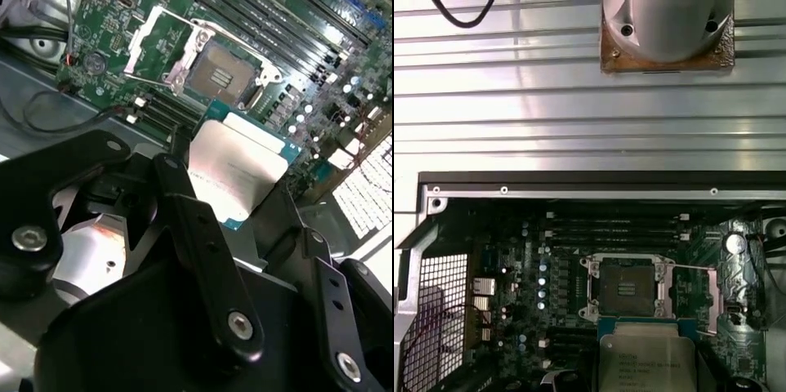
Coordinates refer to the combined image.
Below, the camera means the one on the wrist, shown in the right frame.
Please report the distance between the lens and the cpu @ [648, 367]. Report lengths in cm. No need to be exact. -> 15 centimeters
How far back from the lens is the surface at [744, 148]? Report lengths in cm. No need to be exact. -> 36 centimeters
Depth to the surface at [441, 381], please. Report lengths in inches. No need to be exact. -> 11 inches
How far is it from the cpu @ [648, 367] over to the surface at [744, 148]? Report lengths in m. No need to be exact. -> 0.29 meters
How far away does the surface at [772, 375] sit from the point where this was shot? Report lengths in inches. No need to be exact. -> 13 inches
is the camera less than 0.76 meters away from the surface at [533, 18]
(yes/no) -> yes
